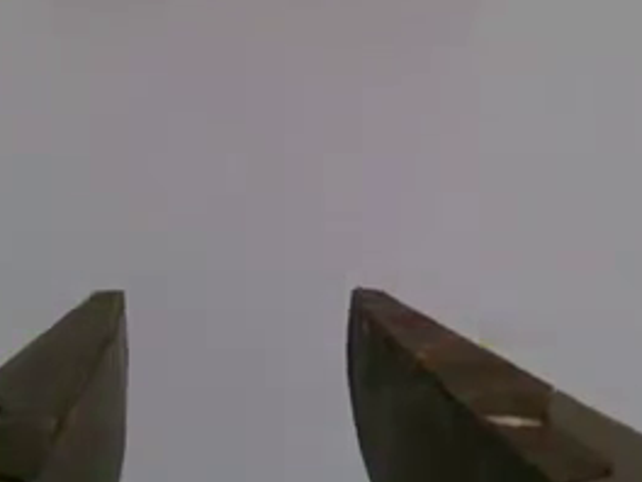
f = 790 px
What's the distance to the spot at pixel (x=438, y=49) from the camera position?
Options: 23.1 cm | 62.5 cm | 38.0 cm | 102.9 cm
23.1 cm
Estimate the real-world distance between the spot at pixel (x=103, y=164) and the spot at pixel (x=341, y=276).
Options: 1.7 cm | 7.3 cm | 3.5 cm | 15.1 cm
7.3 cm
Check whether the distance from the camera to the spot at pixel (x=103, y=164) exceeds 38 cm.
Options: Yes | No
No
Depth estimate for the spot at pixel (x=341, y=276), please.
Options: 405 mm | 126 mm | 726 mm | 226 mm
226 mm
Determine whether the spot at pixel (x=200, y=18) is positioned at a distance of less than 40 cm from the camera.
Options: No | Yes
Yes
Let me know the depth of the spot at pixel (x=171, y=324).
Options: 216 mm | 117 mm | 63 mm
216 mm
